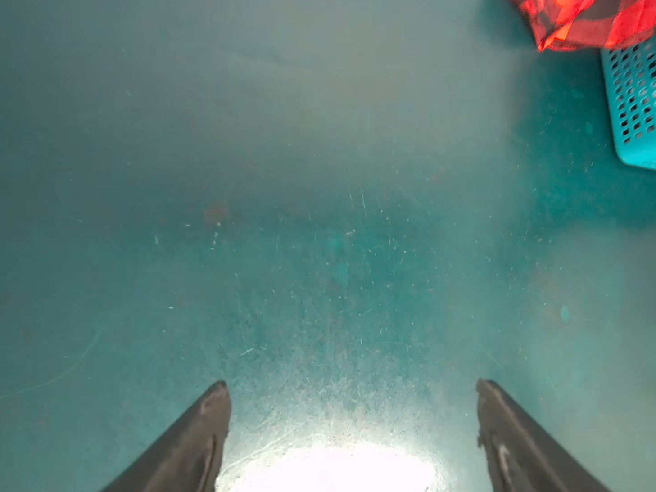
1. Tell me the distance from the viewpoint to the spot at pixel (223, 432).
9.6 cm
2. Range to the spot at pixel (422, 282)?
26.2 cm
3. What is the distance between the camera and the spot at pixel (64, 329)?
20.9 cm
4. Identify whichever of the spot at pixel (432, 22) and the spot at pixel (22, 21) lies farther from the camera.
the spot at pixel (432, 22)
